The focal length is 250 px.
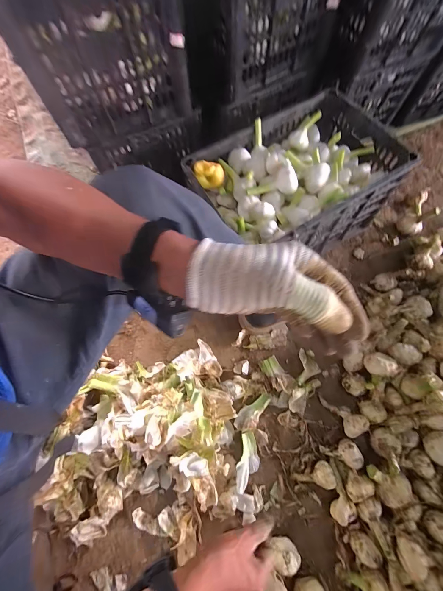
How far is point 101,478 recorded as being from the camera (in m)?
0.526

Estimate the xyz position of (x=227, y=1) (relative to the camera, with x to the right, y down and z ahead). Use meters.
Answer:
(0.012, -0.555, 0.467)

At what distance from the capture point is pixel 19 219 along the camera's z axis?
23.7 cm

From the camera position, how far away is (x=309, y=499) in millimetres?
514

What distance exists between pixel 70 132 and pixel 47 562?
865 mm

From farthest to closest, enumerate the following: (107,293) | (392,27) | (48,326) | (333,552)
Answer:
(392,27), (333,552), (48,326), (107,293)

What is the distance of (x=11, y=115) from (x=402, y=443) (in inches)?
60.15

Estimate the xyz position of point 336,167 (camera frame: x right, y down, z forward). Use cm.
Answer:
(26.1, -28.9, 56.1)

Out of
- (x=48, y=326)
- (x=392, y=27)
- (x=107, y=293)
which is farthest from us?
(x=392, y=27)

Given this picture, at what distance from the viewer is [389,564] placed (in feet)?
1.452

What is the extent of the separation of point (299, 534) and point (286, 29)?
1.051 metres

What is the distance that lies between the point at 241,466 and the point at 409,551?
30.5cm

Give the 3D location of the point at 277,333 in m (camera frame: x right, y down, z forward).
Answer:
(0.144, 0.097, 0.641)

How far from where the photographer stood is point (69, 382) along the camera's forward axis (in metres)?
0.358

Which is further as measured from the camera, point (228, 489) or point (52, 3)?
point (228, 489)

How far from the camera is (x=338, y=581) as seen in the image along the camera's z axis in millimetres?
461

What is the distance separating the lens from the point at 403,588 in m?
0.433

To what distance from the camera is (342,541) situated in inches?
18.83

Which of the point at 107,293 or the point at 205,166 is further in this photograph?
the point at 205,166

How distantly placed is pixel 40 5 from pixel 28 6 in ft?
0.062

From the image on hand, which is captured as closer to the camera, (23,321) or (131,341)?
(23,321)

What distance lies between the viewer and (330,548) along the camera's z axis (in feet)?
1.600

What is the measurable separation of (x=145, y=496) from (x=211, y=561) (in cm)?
26.0
